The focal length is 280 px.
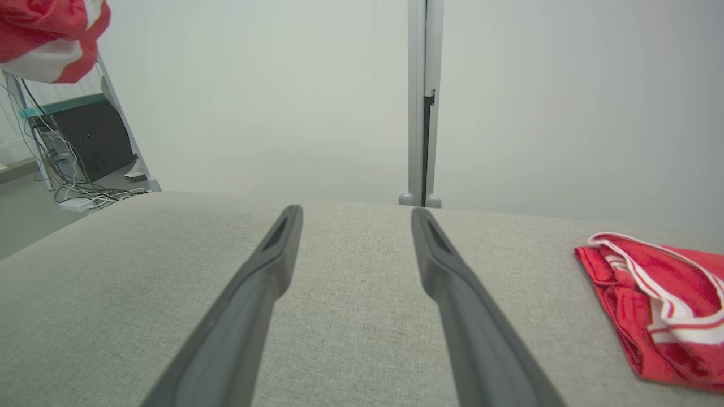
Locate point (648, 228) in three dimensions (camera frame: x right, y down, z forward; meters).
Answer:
(0.389, 0.038, 0.355)

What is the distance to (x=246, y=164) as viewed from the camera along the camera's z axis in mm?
857

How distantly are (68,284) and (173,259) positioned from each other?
5.06 inches

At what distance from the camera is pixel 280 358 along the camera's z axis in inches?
8.69

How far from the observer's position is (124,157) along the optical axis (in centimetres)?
192.6

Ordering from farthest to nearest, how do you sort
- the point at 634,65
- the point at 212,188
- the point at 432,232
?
1. the point at 212,188
2. the point at 634,65
3. the point at 432,232

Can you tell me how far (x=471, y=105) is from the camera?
1.936ft

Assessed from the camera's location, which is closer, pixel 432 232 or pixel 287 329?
pixel 432 232

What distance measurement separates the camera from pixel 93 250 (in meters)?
0.390

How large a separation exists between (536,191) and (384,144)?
37.1cm

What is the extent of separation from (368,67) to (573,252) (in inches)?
20.70

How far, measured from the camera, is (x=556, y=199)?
24.44 inches

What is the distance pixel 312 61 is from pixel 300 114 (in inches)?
5.25

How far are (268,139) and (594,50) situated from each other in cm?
76.0

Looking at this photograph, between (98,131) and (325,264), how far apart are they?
2.271m

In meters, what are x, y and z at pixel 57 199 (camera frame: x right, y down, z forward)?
(-1.804, 0.000, 1.557)

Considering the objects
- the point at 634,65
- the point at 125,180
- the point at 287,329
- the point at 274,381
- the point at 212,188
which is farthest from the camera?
the point at 125,180

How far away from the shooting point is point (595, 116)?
20.71 inches

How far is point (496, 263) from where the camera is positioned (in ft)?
0.986

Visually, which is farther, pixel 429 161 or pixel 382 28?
pixel 429 161

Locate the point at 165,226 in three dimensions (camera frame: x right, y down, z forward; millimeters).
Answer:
(-312, 42, 434)

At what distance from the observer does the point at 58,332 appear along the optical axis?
0.854 feet
